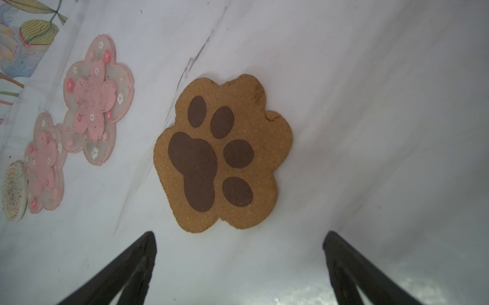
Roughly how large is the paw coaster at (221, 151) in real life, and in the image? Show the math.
Real size ≈ 10.3 cm
Edge pixels: (217, 85), (229, 223)
Size in pixels = √((229 − 217)² + (223 − 85)²) = 139 px
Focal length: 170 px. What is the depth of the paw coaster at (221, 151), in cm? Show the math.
Distance from the camera = focal length × real size ÷ size in pixels = 170 × 10.3 ÷ 139 = 12.6 cm
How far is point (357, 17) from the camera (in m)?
0.103
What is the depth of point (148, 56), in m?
0.182
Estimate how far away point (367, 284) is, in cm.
6.5
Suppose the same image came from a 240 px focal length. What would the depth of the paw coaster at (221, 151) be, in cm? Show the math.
Distance from the camera = focal length × real size ÷ size in pixels = 240 × 10.3 ÷ 139 = 17.8 cm
